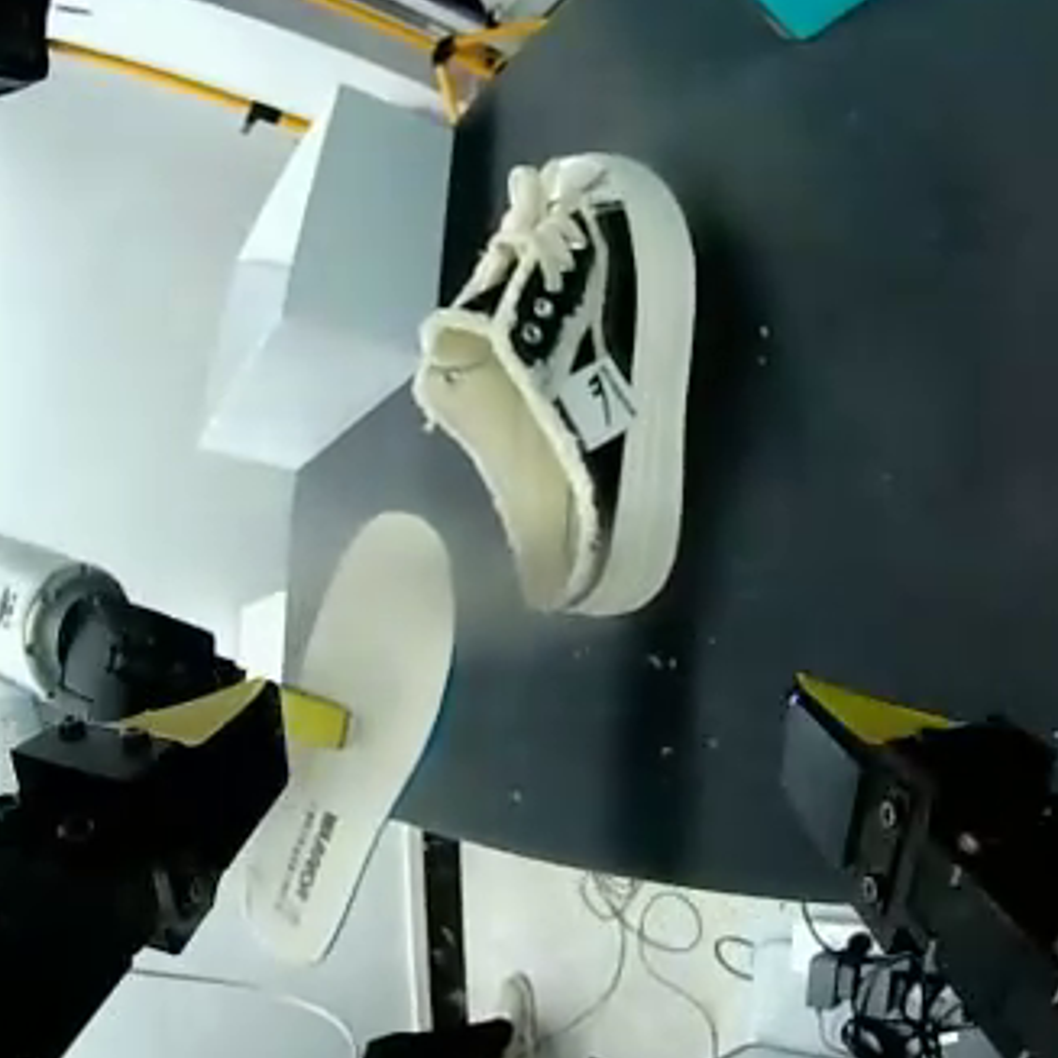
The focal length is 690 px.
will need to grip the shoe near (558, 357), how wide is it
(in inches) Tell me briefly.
5.3 inches wide.
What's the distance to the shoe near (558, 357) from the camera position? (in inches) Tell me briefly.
Roughly 12.0 inches from the viewpoint.
